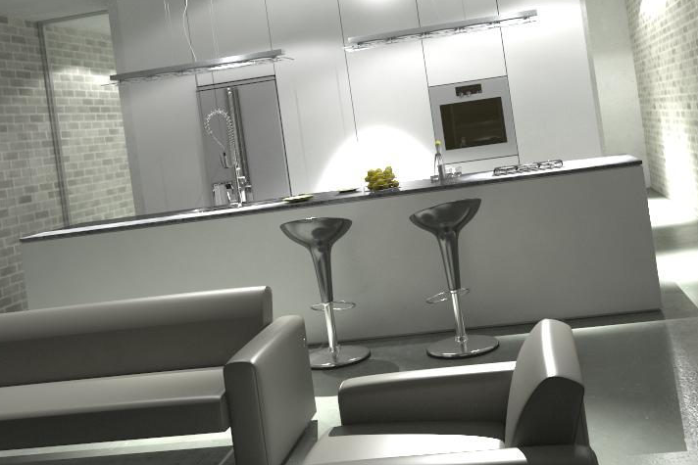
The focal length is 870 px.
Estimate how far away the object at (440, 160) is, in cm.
639.5
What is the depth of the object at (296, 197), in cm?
615.5
